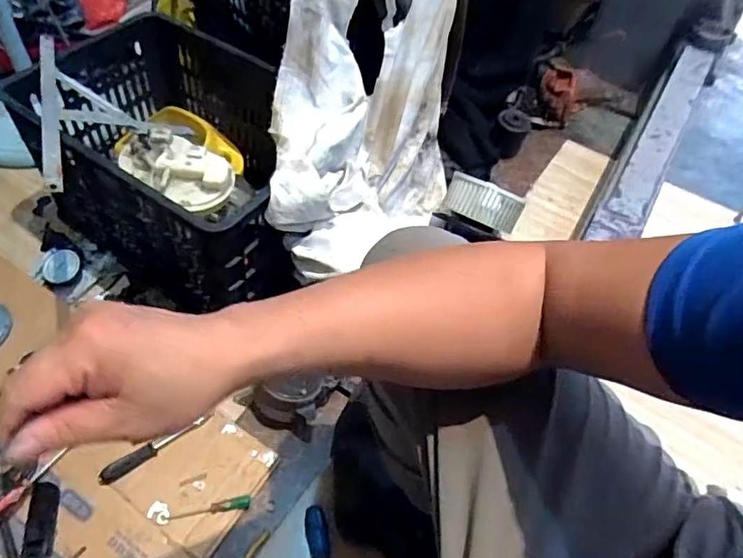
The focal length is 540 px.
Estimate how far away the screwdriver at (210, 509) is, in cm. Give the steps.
Edges: (170, 514), (251, 503)
True size across the view: about 11.1 cm
Size in the image = sqrt((251 - 170)^2 + (514 - 503)^2) = 82 px
Depth = focal length * true size / size in the image = 540 * 11.1 / 82 = 73.1 cm
